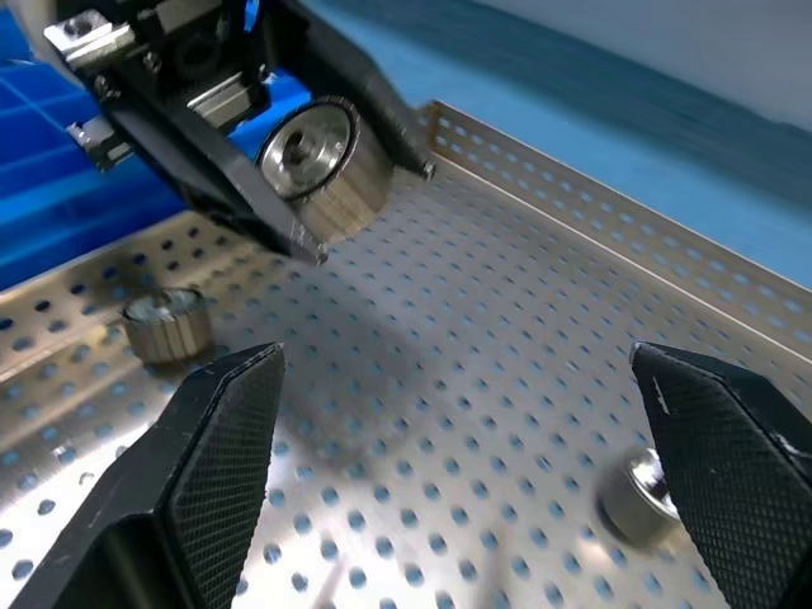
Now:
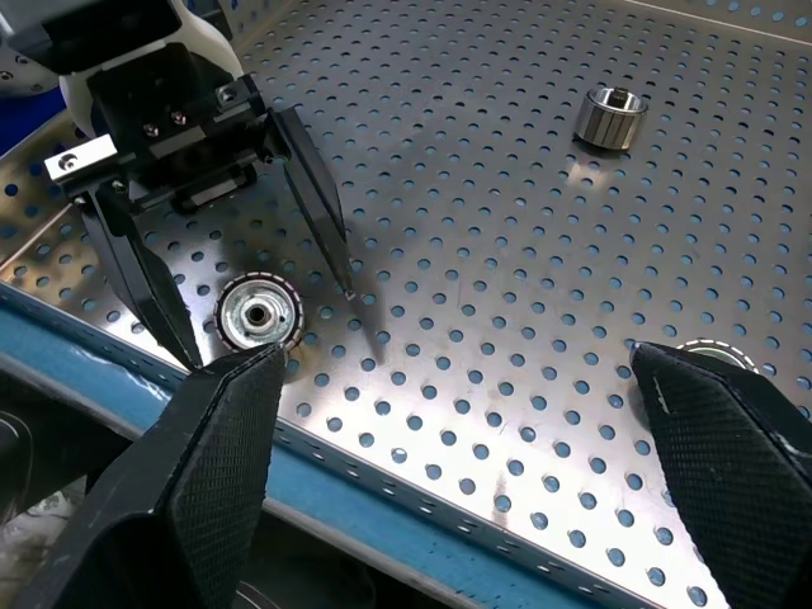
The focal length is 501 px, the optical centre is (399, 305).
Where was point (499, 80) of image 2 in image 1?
[521, 379]
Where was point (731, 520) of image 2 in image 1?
on the gripper
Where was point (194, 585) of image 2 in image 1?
on the gripper
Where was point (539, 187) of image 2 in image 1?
[534, 576]
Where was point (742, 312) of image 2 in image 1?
out of view
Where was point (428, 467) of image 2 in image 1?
out of view
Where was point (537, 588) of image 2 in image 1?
out of view
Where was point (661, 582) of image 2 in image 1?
out of view
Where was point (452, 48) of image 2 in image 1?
[476, 317]
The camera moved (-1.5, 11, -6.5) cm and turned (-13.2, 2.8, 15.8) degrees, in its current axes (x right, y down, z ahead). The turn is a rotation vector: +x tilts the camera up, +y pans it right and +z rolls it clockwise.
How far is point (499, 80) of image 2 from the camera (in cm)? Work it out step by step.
Same point in image 1: (521, 379)
Lens distortion: small
Without the rotation = (521, 379) rotated by (13.2, -2.8, -15.8) degrees = (495, 232)
Parallax in y = 232 - 80 = 152 px
Pixels from centre = 232 - 305 = -73 px
Depth = (focal length · move down - pixels from centre · move ahead) / parallax = (501 · 11 - (-73) · (-6.5)) / 152 = (5511 - 474.5) / 152 = 5036.5 / 152 = 33.1 cm
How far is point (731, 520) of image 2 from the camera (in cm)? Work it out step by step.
Same point in image 1: it moves with the camera, so can't triangulate
Depth by eye ≈ 7.1 cm
